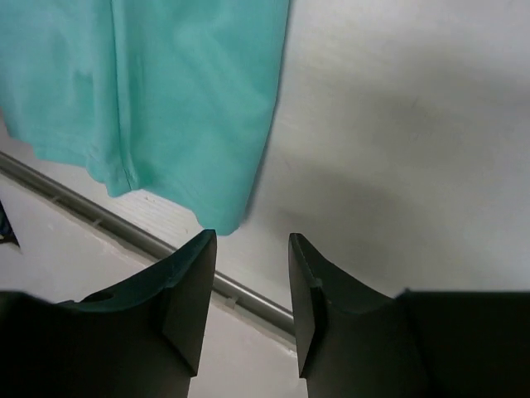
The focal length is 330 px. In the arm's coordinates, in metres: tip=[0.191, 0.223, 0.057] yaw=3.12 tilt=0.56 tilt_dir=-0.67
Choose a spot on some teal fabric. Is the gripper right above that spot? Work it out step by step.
Teal fabric: at (150, 94)
Where the gripper would land: (290, 194)
Error right in the picture: about -0.090 m
Error up in the picture: about 0.047 m
Picture right, in the arm's axes = (cos(yaw), sin(yaw)) = (cos(3.12), sin(3.12)) = (-1.000, 0.022)
Picture up, in the arm's axes = (-sin(yaw), cos(yaw)) = (-0.022, -1.000)
Move = error right * picture right + error up * picture up = -0.090 * (-1.000, 0.022) + 0.047 * (-0.022, -1.000) = (0.089, -0.049) m
Target = tip + move = (0.191, 0.223) + (0.089, -0.049) = (0.280, 0.174) m
Distance to move = sqrt(0.089^2 + (-0.049)^2) = 0.102 m
Lined up (within 0.02 m)? 0.102 >= 0.02, so no
